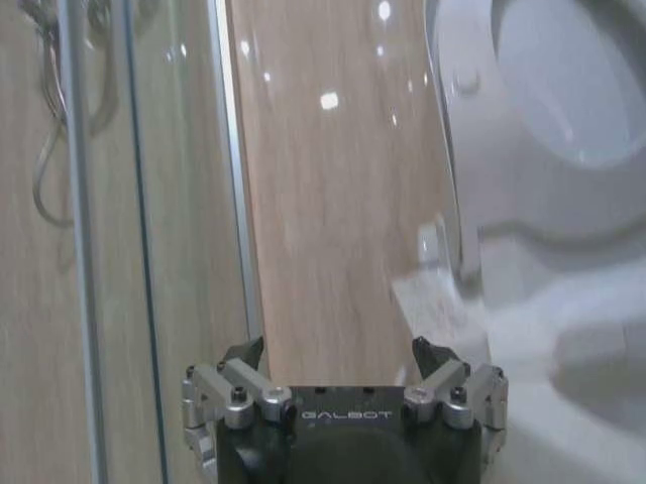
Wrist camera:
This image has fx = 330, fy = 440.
[request] Quick one: depth of the spot at (259, 282)?
A) 843mm
B) 389mm
[reply] A
[request] Is the spot at (523, 306) nearer to the point the photo was taken from than the spot at (459, 25)?
A) No
B) Yes
[reply] B
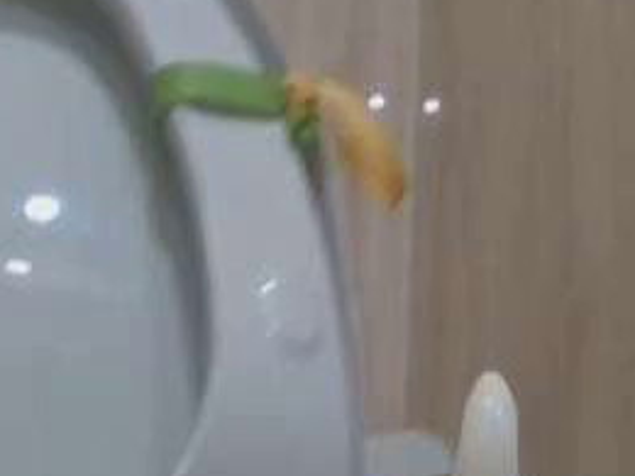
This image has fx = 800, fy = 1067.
[request] Quick one: depth of the spot at (67, 320)?
A) 125mm
B) 482mm
C) 64mm
D) 246mm
[reply] B
[request] Is the spot at (357, 469) nearer to the point the photo was taken from than the spot at (323, 157)?
A) No
B) Yes
[reply] B
